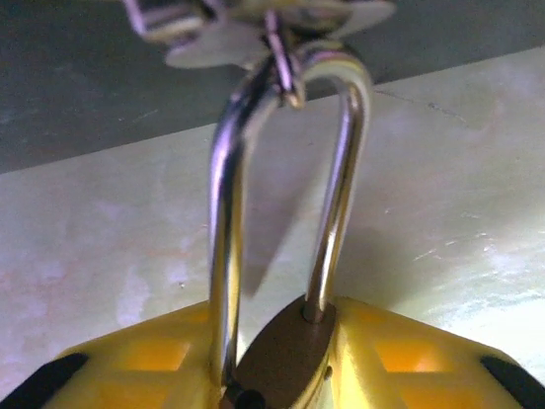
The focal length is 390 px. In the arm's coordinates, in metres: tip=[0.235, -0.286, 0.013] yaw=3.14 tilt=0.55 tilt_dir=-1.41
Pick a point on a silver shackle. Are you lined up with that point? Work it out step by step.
Silver shackle: at (323, 58)
Spot straight below the gripper: (280, 292)
Gap right in the picture ≈ 0.011 m
Gap up in the picture ≈ 0.045 m
Picture right, in the arm's axes = (cos(yaw), sin(yaw)) = (cos(3.14), sin(3.14)) = (-1.000, 0.002)
Picture up, in the arm's axes = (-sin(yaw), cos(yaw)) = (-0.002, -1.000)
Move = gap right × picture right + gap up × picture up = 0.011 × (-1.000, 0.002) + 0.045 × (-0.002, -1.000) = (-0.011, -0.045) m
New position = tip + move = (0.235, -0.286) + (-0.011, -0.045) = (0.224, -0.331) m
Distance to move = √((-0.011)² + (-0.045)²) = 0.046 m
Lined up (within 0.02 m)? 0.046 ≥ 0.02, so no
